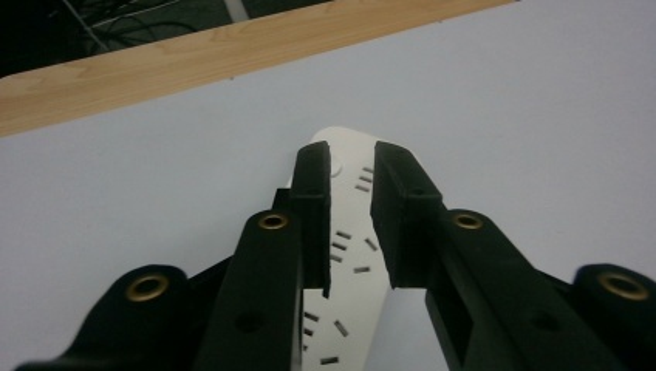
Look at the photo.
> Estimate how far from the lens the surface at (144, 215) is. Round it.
0.21m
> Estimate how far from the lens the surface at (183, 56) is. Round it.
0.31m
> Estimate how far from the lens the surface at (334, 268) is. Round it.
0.16m
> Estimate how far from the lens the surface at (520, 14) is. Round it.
0.33m
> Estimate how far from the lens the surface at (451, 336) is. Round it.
0.07m
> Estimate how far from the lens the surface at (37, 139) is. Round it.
0.24m
